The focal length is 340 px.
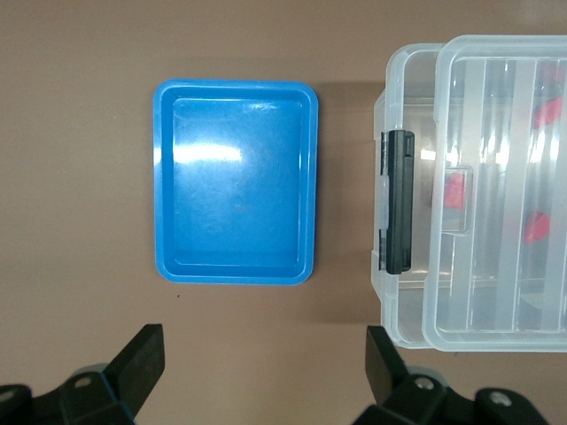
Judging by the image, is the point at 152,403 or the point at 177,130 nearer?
the point at 177,130

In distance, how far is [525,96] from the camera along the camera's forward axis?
0.41 m

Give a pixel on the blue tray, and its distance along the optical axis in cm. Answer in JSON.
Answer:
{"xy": [236, 87], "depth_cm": 53.9}

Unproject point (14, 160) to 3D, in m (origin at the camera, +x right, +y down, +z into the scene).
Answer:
(-0.458, -0.094, 0.574)

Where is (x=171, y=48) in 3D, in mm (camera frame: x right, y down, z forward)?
(-188, -275, 558)

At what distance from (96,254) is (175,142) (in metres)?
0.24

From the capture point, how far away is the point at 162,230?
569mm

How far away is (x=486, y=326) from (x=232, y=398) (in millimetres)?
450

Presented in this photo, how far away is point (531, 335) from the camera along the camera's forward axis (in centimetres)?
44.3

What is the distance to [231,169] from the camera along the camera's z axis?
0.58 metres

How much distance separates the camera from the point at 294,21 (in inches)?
21.93

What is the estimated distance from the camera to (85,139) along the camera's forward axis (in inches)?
22.53

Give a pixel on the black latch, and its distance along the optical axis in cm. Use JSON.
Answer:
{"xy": [397, 202], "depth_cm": 41.3}

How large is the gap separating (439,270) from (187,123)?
446 mm

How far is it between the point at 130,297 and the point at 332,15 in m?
0.59

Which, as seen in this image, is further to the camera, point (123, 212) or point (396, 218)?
point (123, 212)

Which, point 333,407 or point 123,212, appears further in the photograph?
point 333,407

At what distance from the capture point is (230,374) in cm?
62.5

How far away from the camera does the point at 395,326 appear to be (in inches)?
17.29
